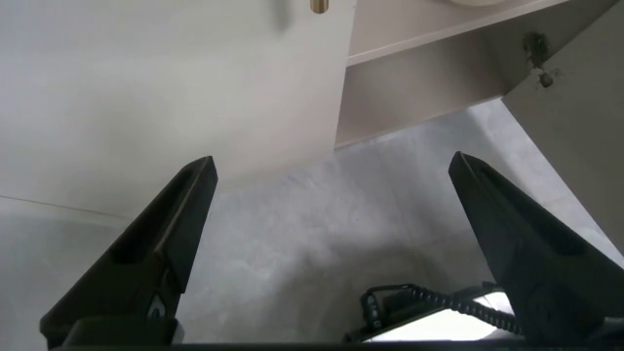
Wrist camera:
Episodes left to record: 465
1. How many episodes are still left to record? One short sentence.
There are 465 episodes left to record.
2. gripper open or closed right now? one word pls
Open
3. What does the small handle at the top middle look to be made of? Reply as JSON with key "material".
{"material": "metal"}
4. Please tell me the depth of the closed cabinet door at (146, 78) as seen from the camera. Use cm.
25.5
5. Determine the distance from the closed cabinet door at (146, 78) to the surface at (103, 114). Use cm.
6.5
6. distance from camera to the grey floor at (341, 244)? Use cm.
70.2
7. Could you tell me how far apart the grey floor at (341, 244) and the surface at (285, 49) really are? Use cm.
50.3
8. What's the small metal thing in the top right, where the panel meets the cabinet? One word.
Hinge
